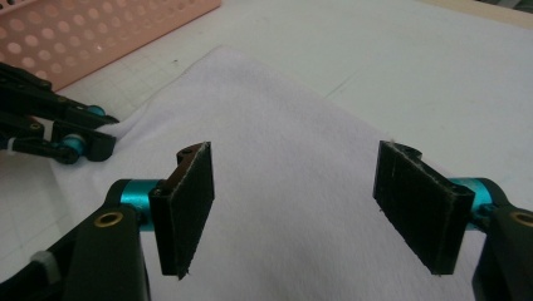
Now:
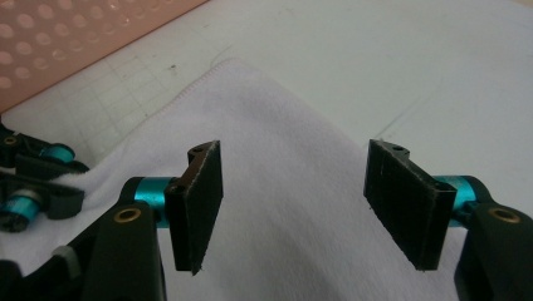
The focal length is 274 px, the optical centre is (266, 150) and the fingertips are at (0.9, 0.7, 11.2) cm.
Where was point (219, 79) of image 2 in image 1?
[214, 60]
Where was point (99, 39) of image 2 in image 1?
[116, 43]
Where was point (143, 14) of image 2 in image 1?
[151, 24]
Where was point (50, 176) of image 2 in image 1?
[92, 126]
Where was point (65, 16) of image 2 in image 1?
[93, 24]
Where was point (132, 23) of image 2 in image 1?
[142, 31]
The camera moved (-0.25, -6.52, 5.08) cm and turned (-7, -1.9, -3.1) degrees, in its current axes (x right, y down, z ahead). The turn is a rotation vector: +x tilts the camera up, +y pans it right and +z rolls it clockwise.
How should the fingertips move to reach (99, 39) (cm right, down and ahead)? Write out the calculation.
Same point in image 1: (116, 43)
Lens distortion: small
Without the rotation = (116, 43) rotated by (7, 1.9, 3.1) degrees = (126, -4)
Parallax in y = -4 - 39 = -43 px
Pixels from centre = -4 - 150 = -154 px
Depth = (focal length × move down - pixels from centre × move ahead) / parallax = (274 × (-6.52) - (-154) × 5.08) / (-43) = (-1786.48 - (-782.32)) / (-43) = -1004.16 / (-43) = 23.4 cm
Right of the camera = (x - centre x) × depth / focal length = (99 - 266) × 23.4 / 274 = -14.3 cm
Down from the camera = (y - centre y) × depth / focal length = (39 - 150) × 23.4 / 274 = -9.5 cm
From the fingertips = (right, down, depth) - fingertips = (-14.3, -9.5, 23.4) - (0.9, 0.7, 11.2) = (-15.2, -10.2, 12.2) cm
If I closed now, would that point be between the fingertips? no
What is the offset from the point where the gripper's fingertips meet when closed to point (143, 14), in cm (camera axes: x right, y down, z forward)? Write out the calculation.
Same point in image 1: (151, 24)
Lens distortion: small
Without the rotation = (151, 24) rotated by (7, 1.9, 3.1) degrees = (162, -23)
Parallax in y = -23 - 14 = -37 px
Pixels from centre = -23 - 150 = -173 px
Depth = (focal length × move down - pixels from centre × move ahead) / parallax = (274 × (-6.52) - (-173) × 5.08) / (-37) = (-1786.48 - (-878.84)) / (-37) = -907.64 / (-37) = 24.5 cm
Right of the camera = (x - centre x) × depth / focal length = (143 - 266) × 24.5 / 274 = -11.0 cm
Down from the camera = (y - centre y) × depth / focal length = (14 - 150) × 24.5 / 274 = -12.2 cm
From the fingertips = (right, down, depth) - fingertips = (-11.0, -12.2, 24.5) - (0.9, 0.7, 11.2) = (-11.9, -12.9, 13.3) cm
If I closed now, would that point be between the fingertips? no
